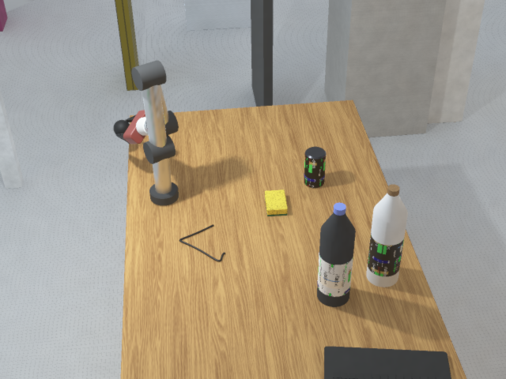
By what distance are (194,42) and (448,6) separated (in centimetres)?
171.2

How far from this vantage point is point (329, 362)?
1.842 metres

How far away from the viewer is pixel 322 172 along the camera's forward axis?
2.371 m

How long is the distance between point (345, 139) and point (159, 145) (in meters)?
0.719

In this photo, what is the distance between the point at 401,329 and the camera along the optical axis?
1938 millimetres

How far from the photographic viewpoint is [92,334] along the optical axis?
280.0 centimetres

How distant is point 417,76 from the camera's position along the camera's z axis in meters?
3.597

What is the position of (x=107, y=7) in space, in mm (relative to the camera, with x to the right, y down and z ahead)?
(-971, -1220, 5040)

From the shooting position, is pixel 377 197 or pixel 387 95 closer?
pixel 377 197

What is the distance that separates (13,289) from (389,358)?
171.7 cm

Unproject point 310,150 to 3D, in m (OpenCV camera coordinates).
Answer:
(0.180, -0.123, 2.359)

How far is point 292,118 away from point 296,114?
0.026m

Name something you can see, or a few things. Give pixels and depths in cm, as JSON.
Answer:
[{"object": "sponge", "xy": [276, 203], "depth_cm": 230.5}]

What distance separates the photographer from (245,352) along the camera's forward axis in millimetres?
1886

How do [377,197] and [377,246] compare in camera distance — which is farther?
[377,197]

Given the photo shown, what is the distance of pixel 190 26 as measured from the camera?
4.729m

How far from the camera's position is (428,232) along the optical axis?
3.222 meters

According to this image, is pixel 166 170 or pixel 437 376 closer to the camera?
pixel 437 376
